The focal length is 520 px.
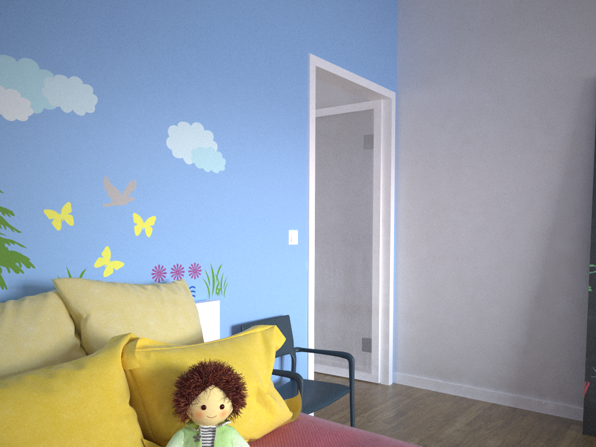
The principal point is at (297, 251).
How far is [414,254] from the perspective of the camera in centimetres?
371

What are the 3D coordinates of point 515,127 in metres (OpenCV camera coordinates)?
(1.38, -0.78, 3.26)

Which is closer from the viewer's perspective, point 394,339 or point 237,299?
point 237,299

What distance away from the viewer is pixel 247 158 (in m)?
2.55

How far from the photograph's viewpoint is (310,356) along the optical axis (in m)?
3.00

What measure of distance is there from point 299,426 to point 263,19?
6.53 feet

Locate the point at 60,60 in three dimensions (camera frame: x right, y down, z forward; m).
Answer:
(-0.83, -0.67, 1.81)

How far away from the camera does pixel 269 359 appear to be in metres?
1.72

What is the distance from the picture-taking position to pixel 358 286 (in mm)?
3866

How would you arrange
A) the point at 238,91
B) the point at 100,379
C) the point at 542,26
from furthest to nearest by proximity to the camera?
the point at 542,26 → the point at 238,91 → the point at 100,379

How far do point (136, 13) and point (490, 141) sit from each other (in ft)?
7.61

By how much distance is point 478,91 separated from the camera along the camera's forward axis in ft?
11.1

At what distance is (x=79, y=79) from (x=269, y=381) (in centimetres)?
127

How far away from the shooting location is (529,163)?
321 centimetres

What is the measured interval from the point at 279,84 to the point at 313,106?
30cm

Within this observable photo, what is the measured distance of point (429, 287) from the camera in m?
3.64

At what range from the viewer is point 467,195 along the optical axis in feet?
11.4

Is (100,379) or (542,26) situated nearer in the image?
(100,379)

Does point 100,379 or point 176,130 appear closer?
point 100,379

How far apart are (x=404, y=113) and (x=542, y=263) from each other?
1412 mm

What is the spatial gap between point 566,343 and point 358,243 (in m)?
1.51

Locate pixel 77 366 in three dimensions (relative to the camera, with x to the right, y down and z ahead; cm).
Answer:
(-55, 29, 129)

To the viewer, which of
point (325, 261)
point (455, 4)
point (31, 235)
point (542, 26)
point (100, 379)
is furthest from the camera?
point (325, 261)
